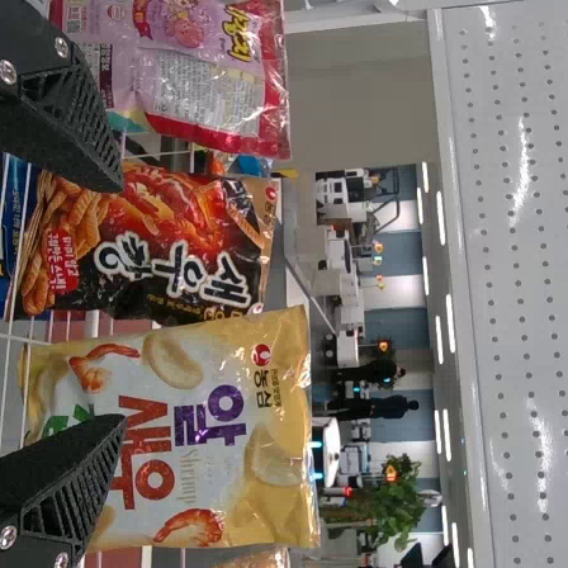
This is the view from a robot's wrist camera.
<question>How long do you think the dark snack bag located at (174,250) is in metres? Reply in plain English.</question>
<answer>Around 0.201 metres, longest side.</answer>
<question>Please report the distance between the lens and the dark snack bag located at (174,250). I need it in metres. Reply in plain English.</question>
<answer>0.425 metres, roughly.</answer>
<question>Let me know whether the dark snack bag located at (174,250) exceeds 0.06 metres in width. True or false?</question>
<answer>true</answer>
